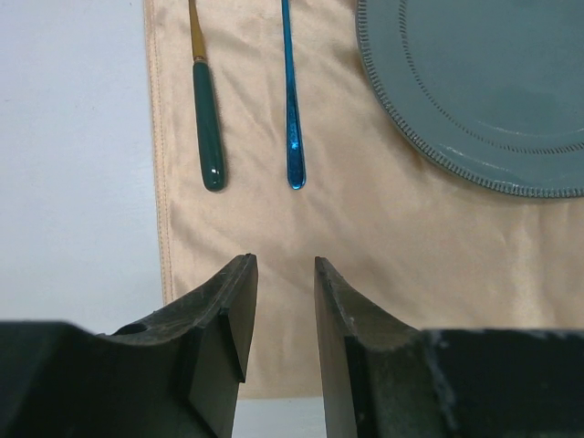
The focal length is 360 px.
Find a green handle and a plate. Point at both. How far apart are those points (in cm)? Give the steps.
Green handle: pixel (213, 172), depth ≈ 22.1 cm
Plate: pixel (477, 79), depth ≈ 21.5 cm
Difference in the image plane ≈ 17.1 cm
Depth difference = 22.1 − 21.5 = 0.6 cm
Straight-line distance = √(difference in the image plane² + depth difference²) = √(17.1² + 0.6²) = 17.1 cm
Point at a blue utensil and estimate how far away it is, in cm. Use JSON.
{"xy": [295, 150], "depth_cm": 22.5}
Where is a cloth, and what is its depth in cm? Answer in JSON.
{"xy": [447, 251], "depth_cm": 22.3}
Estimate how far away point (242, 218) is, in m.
0.23
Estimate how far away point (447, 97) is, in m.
0.21
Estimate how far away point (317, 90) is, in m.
0.23
